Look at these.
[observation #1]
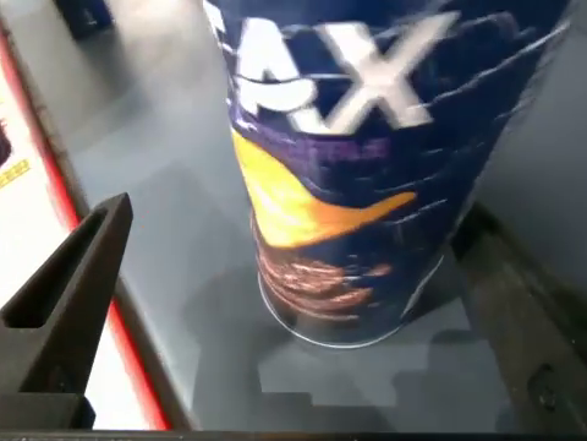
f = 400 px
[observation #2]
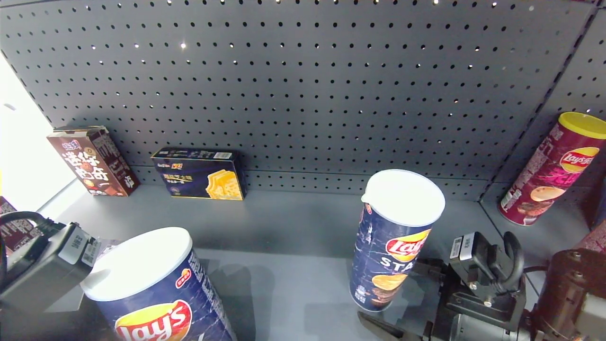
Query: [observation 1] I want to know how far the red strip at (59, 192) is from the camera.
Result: I'd say 21.5cm.
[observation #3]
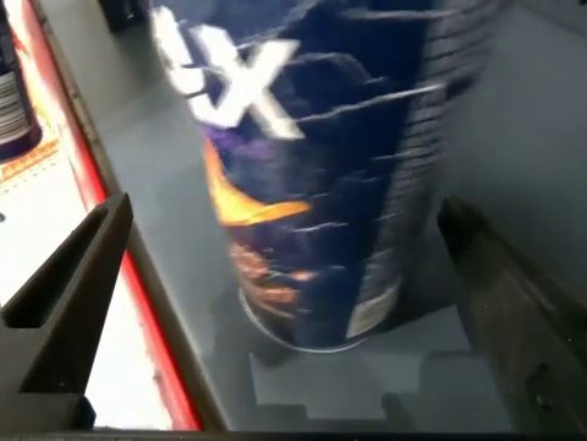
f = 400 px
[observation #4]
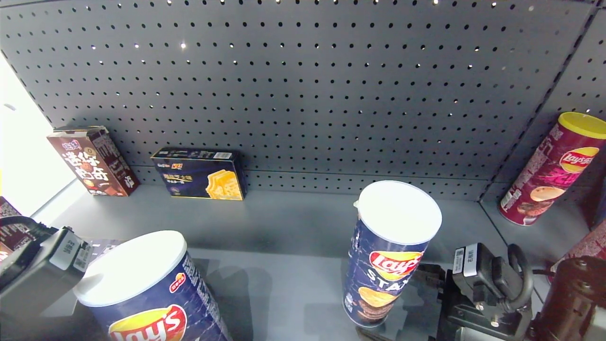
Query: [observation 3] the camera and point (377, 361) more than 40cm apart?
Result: no
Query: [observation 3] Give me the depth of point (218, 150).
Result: Around 8.0cm.
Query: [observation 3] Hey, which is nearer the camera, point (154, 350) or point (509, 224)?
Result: It's point (154, 350).
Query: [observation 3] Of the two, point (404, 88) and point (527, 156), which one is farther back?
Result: Point (527, 156) is the farther one.
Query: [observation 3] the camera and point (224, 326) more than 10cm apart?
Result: yes
